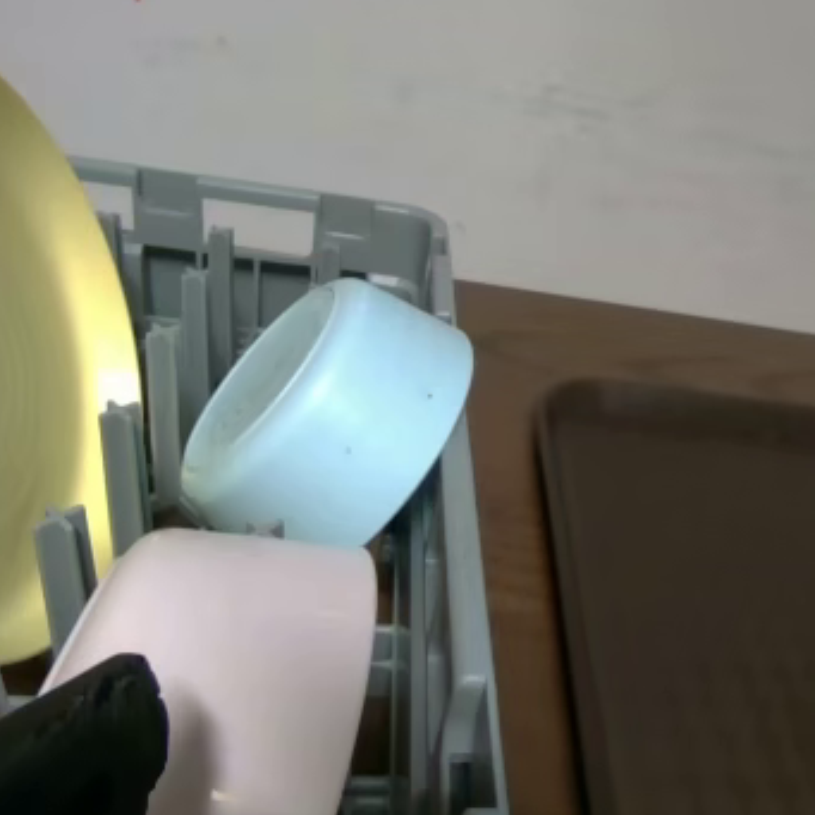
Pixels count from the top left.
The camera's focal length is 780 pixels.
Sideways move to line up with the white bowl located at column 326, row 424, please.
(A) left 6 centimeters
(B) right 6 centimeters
A
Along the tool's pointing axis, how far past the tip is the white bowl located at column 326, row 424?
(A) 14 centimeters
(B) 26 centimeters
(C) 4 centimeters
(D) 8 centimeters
A
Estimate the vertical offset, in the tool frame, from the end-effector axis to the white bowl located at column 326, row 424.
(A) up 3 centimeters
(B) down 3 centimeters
B
